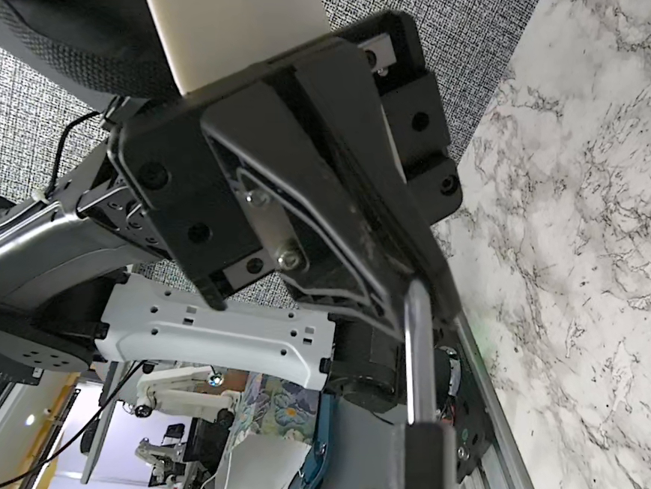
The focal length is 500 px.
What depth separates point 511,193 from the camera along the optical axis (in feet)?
1.736

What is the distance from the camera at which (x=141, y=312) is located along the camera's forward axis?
479mm

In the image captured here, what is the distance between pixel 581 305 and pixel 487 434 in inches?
5.86

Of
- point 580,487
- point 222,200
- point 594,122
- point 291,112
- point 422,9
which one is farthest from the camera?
point 422,9

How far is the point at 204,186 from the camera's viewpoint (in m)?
0.161

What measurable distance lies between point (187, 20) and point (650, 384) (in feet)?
1.053

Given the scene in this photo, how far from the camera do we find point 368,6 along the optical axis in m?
0.671

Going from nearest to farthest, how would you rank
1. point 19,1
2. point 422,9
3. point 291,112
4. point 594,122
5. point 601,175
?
point 291,112
point 19,1
point 601,175
point 594,122
point 422,9

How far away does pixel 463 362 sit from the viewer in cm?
51.7

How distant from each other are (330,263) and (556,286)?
0.327 meters

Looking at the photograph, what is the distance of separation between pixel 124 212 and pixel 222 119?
0.193 meters

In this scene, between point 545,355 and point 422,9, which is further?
point 422,9

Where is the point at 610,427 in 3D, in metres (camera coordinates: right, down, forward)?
(0.198, 0.120, 0.316)

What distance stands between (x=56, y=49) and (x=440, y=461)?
199 millimetres

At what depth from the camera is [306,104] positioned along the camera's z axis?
0.457 ft

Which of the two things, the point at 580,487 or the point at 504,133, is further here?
the point at 504,133

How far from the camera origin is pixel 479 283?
0.549 m

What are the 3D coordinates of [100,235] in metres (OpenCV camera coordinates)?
(-0.129, -0.005, 0.337)

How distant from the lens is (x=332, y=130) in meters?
0.128

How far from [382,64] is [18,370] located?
0.441m

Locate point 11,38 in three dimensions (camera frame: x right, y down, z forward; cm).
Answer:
(-11.4, -7.3, 22.0)

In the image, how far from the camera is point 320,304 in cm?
15.6
